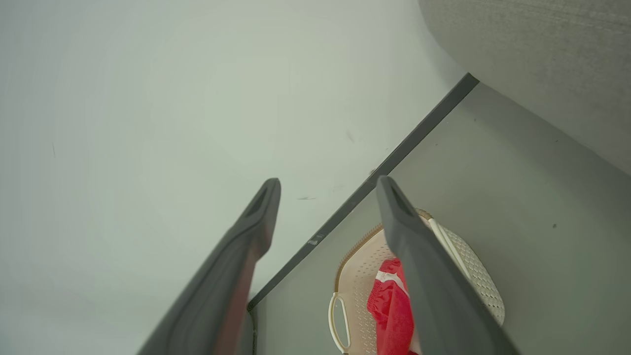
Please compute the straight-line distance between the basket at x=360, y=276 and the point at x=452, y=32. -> approx. 495 millimetres
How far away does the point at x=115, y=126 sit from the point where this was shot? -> approx. 535 millimetres
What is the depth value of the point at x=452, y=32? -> approx. 325 millimetres
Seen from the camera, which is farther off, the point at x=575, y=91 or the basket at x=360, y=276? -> the basket at x=360, y=276
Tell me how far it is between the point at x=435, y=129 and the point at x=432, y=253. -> approx. 655 millimetres
